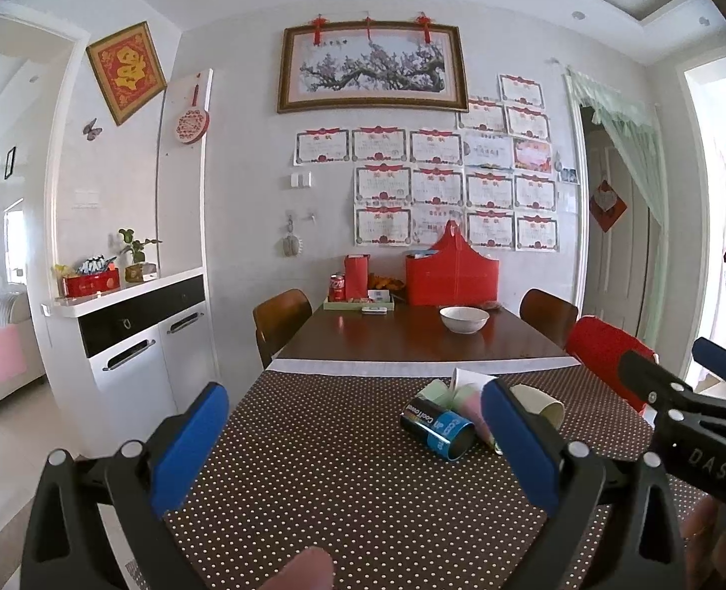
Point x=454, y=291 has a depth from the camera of 1.3 metres.
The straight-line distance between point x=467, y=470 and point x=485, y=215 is 1.3 metres.
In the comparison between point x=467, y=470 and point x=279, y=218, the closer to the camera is point x=467, y=470.
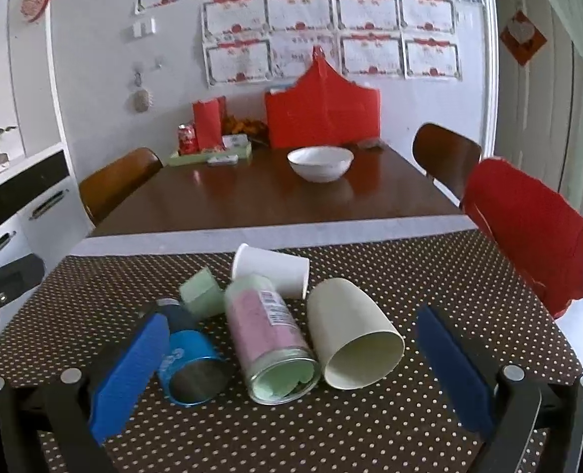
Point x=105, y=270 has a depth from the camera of 0.5 metres.
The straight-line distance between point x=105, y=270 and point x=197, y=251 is 0.2 metres.
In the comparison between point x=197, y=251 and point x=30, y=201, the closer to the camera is point x=197, y=251.
